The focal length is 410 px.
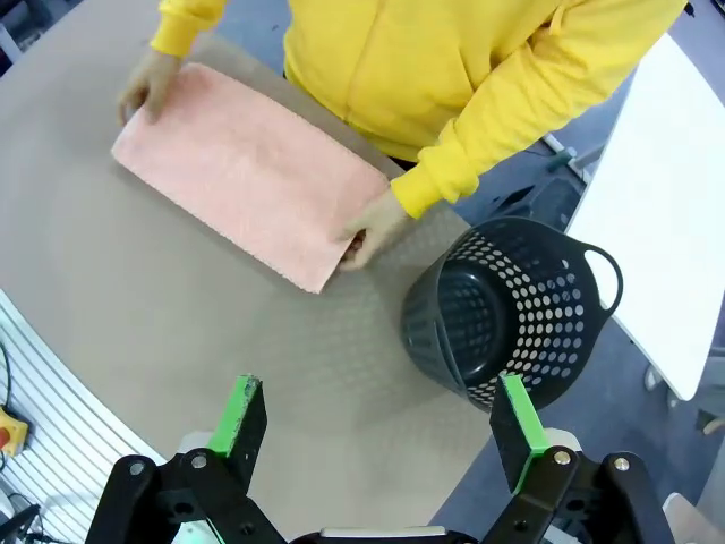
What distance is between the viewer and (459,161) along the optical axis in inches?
19.21

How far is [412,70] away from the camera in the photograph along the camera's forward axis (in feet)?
1.599

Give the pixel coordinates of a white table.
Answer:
(668,193)

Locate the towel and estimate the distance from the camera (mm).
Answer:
(244, 170), 574 mm

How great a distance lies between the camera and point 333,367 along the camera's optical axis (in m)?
0.604

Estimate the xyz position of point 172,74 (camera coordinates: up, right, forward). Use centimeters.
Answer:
(30.6, -28.5, 51.2)

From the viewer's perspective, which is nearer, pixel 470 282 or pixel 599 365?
pixel 470 282

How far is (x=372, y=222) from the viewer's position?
54.4 cm

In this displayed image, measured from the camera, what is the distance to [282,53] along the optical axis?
5.266 feet

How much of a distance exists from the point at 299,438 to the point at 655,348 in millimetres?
789

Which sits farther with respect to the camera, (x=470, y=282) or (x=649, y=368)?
(x=649, y=368)

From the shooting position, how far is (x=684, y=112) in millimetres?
928

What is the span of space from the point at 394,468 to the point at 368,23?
2.099ft

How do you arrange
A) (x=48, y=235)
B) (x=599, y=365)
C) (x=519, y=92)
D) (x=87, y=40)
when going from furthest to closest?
(x=599, y=365)
(x=87, y=40)
(x=48, y=235)
(x=519, y=92)

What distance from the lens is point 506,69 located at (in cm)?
43.1

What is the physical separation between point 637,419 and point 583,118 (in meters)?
1.655

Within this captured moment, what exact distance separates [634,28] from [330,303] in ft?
1.805

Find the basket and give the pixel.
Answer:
[510, 307]

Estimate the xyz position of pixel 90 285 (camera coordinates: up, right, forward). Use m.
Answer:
(-0.009, -0.428, 0.541)

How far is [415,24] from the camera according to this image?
0.417 m
